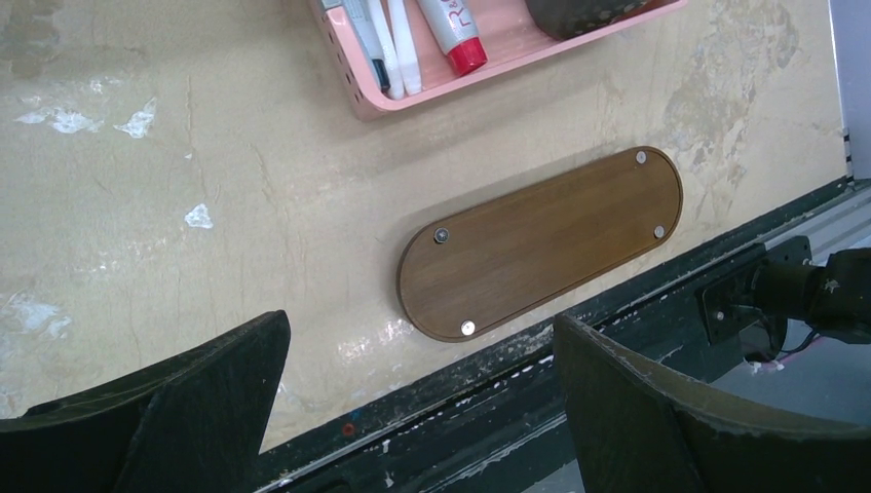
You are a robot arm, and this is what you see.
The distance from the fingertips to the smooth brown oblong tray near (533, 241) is 25 centimeters.
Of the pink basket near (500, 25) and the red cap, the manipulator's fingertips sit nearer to the red cap.
